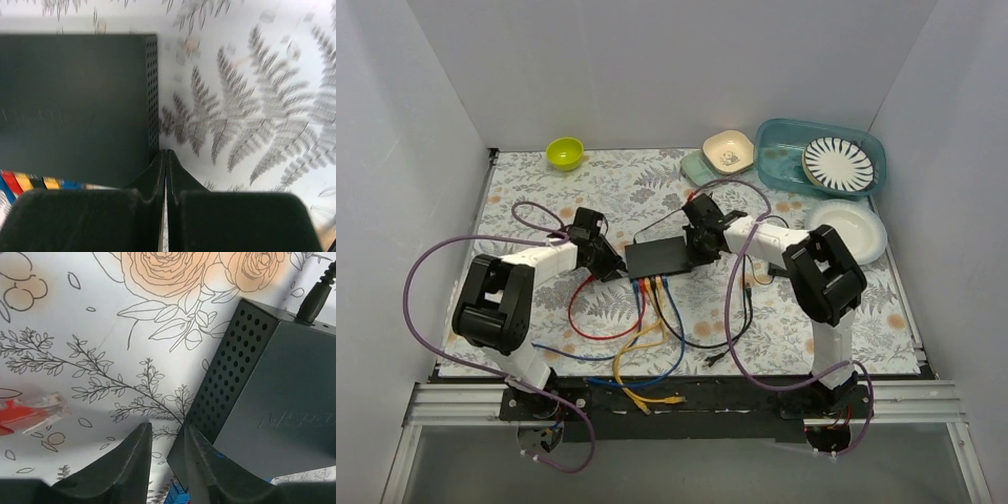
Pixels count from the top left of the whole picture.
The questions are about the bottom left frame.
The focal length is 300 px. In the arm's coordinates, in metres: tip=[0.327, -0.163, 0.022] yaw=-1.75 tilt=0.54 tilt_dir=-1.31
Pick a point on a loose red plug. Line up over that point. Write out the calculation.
Loose red plug: at (33, 413)
Spot straight below the gripper: (162, 424)
Gap right in the picture ≈ -0.055 m
Gap up in the picture ≈ 0.040 m
Picture right, in the arm's axes = (cos(yaw), sin(yaw)) = (cos(-1.75), sin(-1.75)) = (-0.178, -0.984)
Picture up, in the arm's axes = (-sin(yaw), cos(yaw)) = (0.984, -0.178)
Move = gap right × picture right + gap up × picture up = -0.055 × (-0.178, -0.984) + 0.040 × (0.984, -0.178) = (0.049, 0.047) m
New position = tip + move = (0.327, -0.163) + (0.049, 0.047) = (0.376, -0.116) m
Length of the move = √(0.049² + 0.047²) = 0.068 m
Lined up already (within 0.02 m)? 0.068 ≥ 0.02, so no
